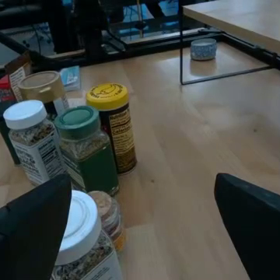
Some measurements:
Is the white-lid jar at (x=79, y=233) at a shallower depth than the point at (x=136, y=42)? yes
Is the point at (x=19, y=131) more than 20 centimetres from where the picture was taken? yes
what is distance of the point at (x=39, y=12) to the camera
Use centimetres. 98.4 centimetres
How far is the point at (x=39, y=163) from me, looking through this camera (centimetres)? 28.3 centimetres
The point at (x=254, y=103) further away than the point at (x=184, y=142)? yes
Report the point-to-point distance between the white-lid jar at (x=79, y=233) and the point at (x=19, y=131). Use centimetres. 17.5 centimetres
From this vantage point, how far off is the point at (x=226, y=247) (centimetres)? 23.7 centimetres
